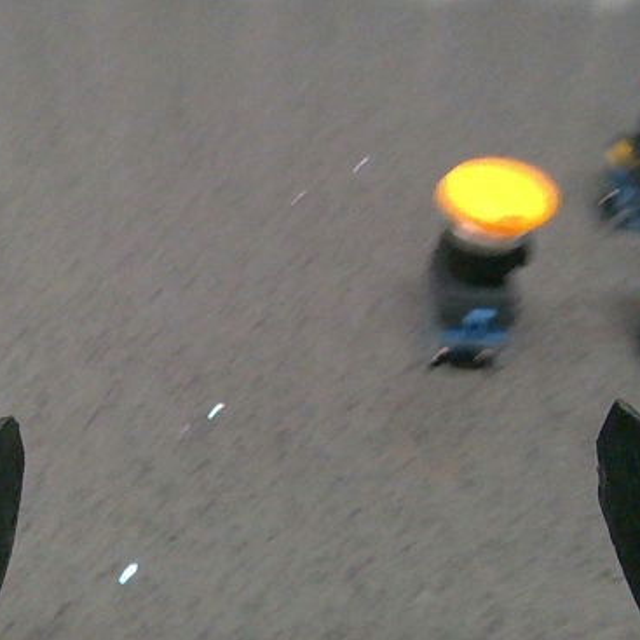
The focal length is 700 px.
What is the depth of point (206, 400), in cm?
27.8
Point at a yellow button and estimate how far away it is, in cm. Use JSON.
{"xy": [504, 197], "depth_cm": 24.5}
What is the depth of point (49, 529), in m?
0.236
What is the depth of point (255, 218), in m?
0.379
